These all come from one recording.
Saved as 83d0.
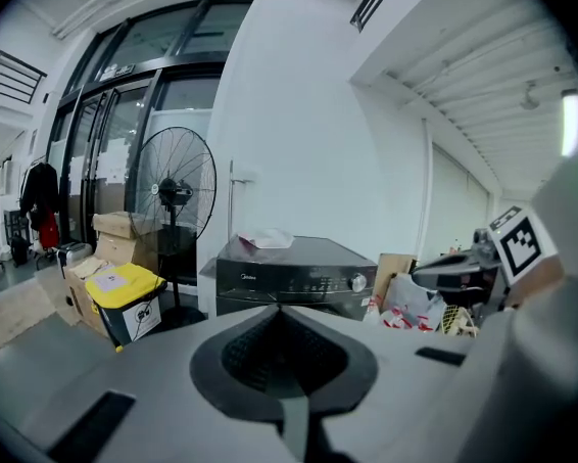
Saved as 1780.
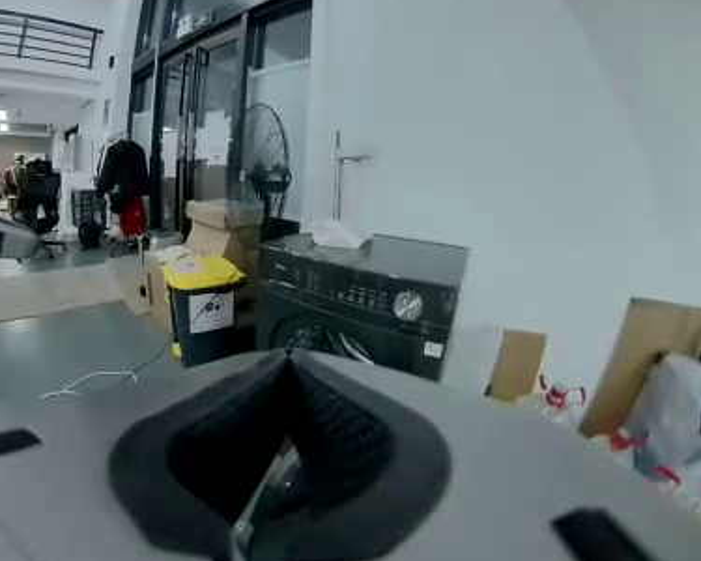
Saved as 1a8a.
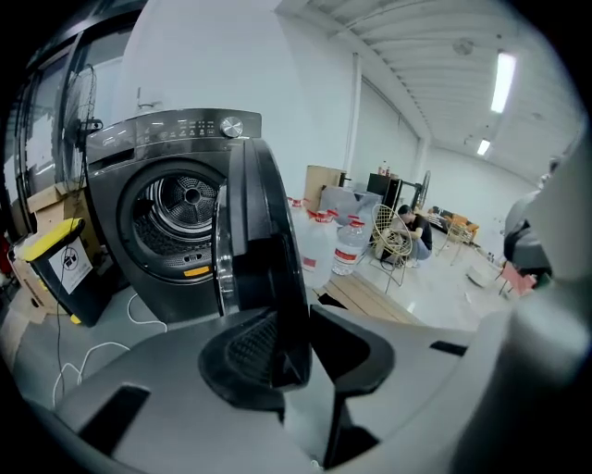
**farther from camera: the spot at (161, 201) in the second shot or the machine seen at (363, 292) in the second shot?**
Looks like the spot at (161, 201) in the second shot.

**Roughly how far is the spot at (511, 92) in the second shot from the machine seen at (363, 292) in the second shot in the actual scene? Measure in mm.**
Roughly 1115 mm.

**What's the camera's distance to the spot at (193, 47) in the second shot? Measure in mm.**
I'd estimate 2044 mm.

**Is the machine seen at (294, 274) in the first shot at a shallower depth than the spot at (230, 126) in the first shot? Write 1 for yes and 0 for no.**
1

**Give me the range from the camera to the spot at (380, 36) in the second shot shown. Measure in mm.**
1154 mm from the camera.

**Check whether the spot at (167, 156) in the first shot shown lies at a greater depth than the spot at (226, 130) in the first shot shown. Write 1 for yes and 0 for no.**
1

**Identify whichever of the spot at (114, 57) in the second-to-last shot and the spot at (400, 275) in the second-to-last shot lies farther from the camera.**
Farther: the spot at (114, 57) in the second-to-last shot

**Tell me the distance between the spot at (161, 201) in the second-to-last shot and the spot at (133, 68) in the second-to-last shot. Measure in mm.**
Roughly 2298 mm.

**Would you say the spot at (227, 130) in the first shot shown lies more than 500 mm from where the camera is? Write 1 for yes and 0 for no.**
1

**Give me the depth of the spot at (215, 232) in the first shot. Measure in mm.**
1117 mm, roughly.

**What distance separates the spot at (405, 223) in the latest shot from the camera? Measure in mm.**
I'd say 1629 mm.

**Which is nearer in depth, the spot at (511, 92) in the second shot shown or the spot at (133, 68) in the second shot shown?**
The spot at (511, 92) in the second shot shown.

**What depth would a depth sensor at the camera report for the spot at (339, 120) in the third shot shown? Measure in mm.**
The depth is 1329 mm.

